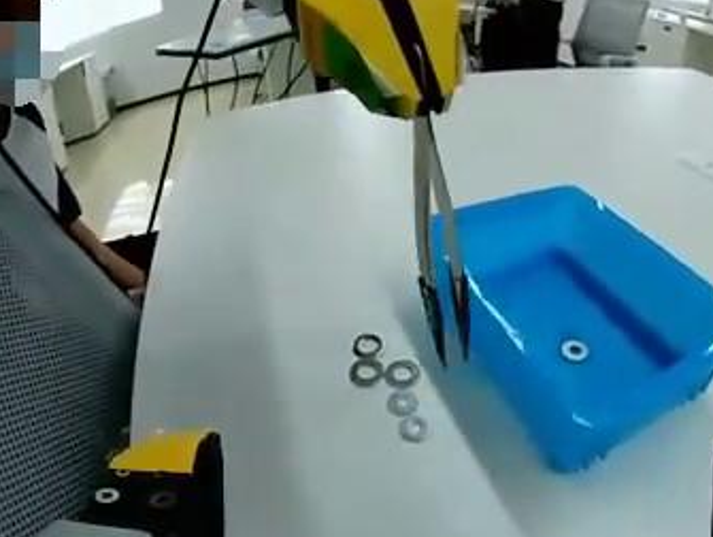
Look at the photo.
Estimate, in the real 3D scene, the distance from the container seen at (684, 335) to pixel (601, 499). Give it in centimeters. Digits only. 11.1
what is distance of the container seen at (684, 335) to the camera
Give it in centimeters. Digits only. 20.3
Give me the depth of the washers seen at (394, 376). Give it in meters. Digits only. 0.244
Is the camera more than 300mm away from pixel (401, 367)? No.
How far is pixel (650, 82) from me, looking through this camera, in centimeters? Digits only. 71.4
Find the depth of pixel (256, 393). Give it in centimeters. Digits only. 24.7
